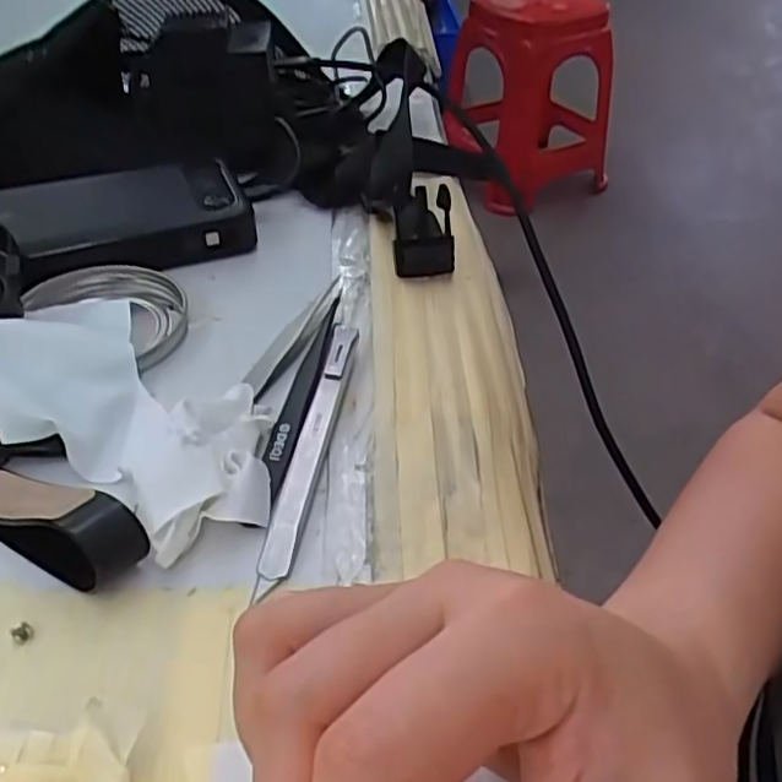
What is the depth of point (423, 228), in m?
0.367
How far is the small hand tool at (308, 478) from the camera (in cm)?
29.6
